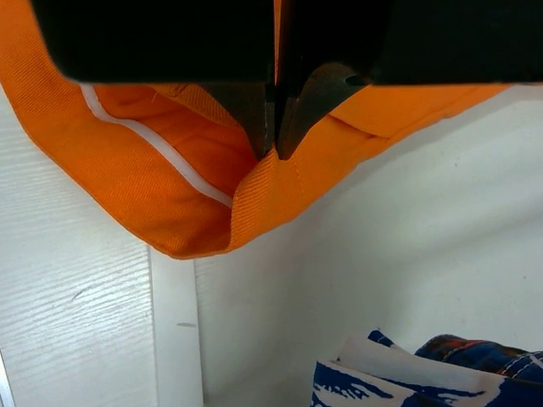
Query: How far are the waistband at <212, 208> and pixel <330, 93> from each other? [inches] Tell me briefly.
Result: Estimated: 6 inches.
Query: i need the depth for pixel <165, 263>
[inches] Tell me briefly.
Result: It's roughly 10 inches from the lens.
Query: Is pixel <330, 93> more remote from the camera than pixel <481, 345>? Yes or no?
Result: no
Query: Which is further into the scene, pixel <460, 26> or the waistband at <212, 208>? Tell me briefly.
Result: My answer is the waistband at <212, 208>.
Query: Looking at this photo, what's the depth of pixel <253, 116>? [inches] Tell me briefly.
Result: Depth: 4 inches.
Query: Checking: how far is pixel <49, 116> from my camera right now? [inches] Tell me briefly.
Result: 9 inches or so.
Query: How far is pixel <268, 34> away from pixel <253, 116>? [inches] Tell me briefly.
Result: Roughly 3 inches.
